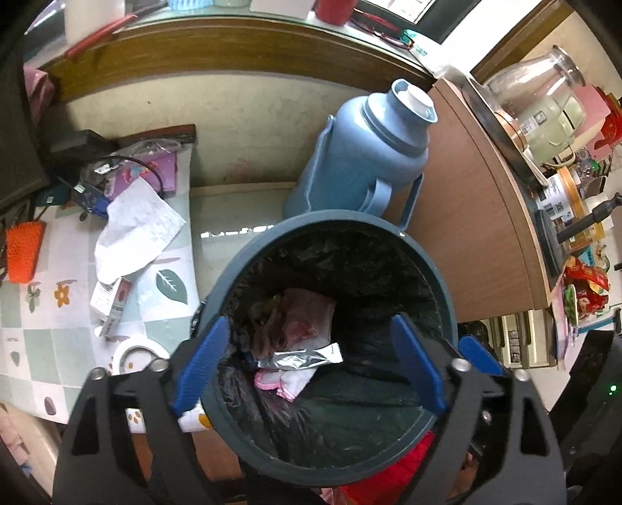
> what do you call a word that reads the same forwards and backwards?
a palindrome
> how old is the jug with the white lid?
i can't tell its age from a photo.
> Is point x=382, y=429 or is point x=257, y=67 the farther one from the camera?
point x=257, y=67
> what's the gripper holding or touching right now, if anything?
looks like the round bin
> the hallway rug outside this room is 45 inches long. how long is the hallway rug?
the hallway rug is 45 inches long.
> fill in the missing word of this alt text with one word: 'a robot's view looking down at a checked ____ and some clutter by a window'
tablecloth
> Straight-line distance, the blue thermos jug at x=361, y=155 to the dark blue trash bin at x=431, y=270 in mm? Number only.
160
